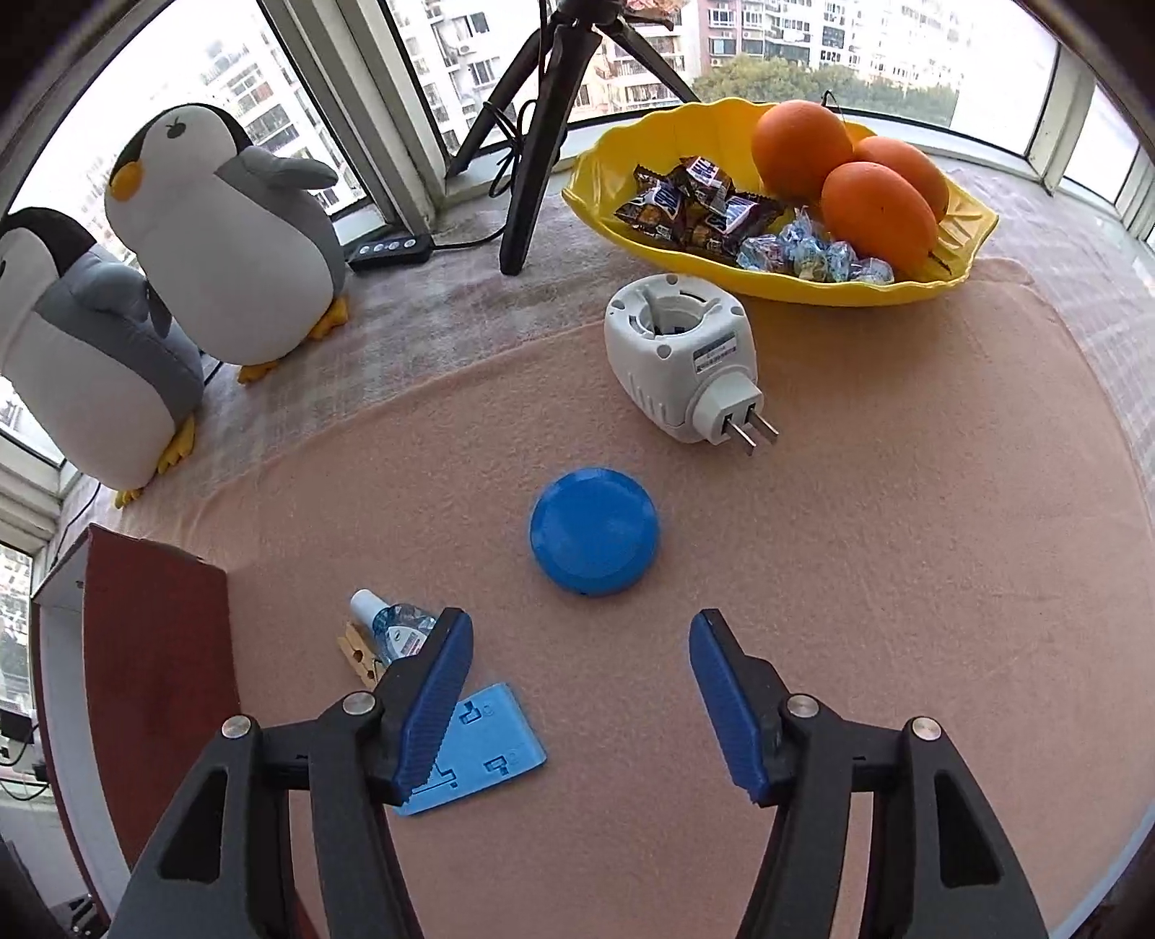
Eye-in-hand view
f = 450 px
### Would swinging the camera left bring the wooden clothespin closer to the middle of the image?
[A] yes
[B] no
[A] yes

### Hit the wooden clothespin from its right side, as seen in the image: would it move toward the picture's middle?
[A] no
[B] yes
[A] no

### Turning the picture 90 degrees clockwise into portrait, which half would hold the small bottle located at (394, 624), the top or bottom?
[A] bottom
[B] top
[B] top

